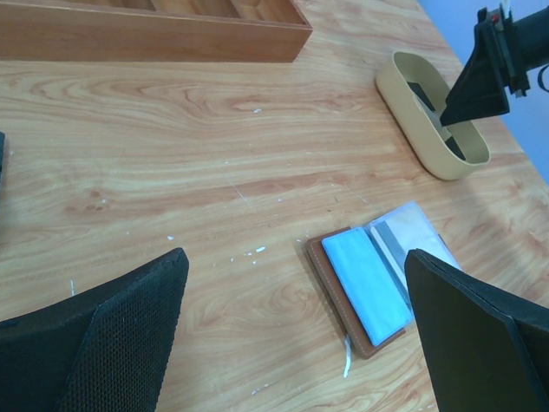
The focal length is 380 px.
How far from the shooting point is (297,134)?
38.8 cm

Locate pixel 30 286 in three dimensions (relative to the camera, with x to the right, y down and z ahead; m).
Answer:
(-0.139, 0.046, 0.222)

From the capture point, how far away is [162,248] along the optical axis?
266mm

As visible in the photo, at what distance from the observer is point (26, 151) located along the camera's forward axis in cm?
25.9

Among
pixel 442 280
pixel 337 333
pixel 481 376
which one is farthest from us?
pixel 337 333

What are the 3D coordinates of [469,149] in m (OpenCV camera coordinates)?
(0.270, -0.078, 0.499)

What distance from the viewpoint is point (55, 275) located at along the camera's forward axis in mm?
230

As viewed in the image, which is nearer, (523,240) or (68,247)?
(68,247)

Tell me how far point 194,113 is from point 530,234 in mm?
479

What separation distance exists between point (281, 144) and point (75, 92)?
17.8cm

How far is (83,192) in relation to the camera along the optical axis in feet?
0.861

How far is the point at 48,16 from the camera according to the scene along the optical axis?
27.0 centimetres

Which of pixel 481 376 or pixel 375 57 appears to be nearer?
pixel 481 376

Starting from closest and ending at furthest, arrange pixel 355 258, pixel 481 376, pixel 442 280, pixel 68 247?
pixel 481 376, pixel 442 280, pixel 68 247, pixel 355 258

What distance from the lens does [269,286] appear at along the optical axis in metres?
0.288

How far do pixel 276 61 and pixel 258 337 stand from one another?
308 millimetres

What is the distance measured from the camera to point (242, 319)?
0.872 ft

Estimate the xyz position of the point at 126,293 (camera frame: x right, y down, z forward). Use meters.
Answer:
(-0.039, 0.023, 0.100)

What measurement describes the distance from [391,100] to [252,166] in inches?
9.73

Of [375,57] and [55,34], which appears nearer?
[55,34]

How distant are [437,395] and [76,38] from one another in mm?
329

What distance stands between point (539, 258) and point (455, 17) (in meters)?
0.534

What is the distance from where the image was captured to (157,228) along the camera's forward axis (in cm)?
27.2
